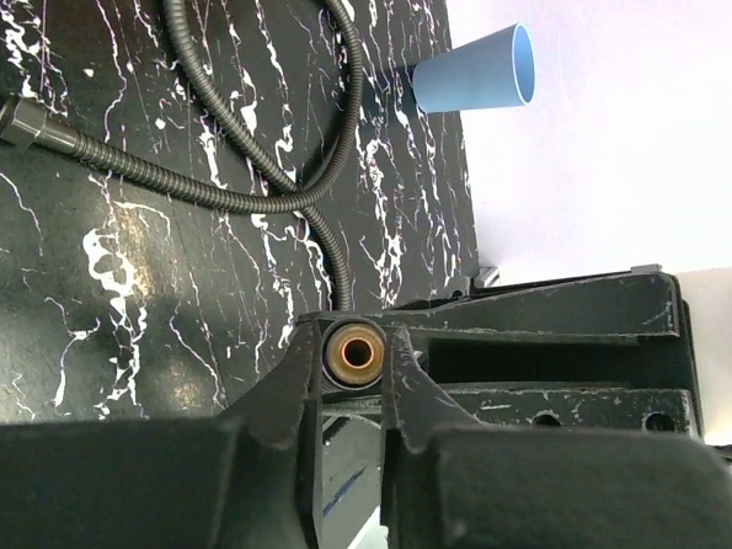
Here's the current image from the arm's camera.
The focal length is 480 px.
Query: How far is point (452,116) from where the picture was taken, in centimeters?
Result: 68.5 centimeters
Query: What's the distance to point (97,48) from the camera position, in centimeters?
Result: 27.3 centimeters
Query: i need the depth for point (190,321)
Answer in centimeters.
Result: 32.8 centimeters
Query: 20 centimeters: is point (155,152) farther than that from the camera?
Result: yes
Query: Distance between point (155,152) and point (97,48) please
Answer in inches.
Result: 2.5 inches
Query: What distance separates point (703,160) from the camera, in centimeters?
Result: 62.9 centimeters
